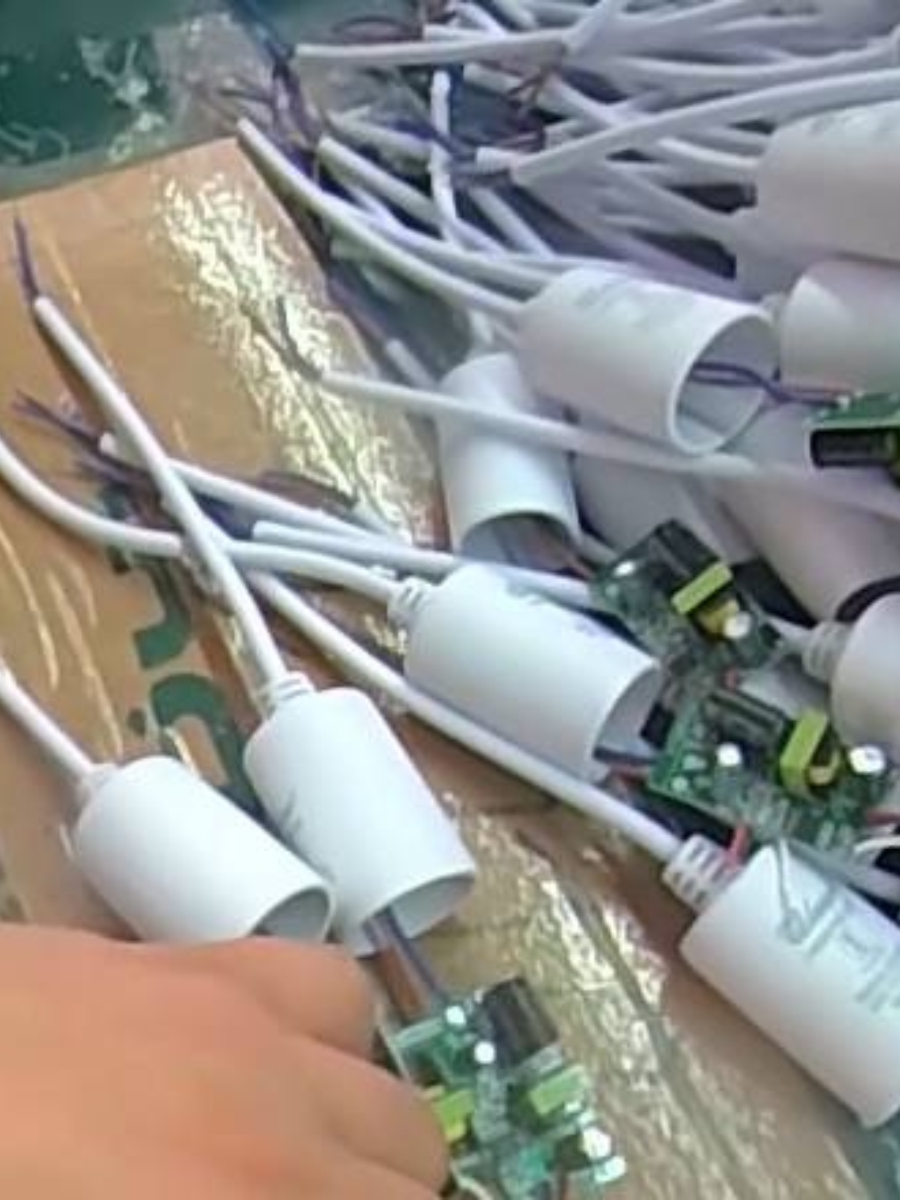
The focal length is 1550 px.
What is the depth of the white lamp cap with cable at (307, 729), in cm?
33.4
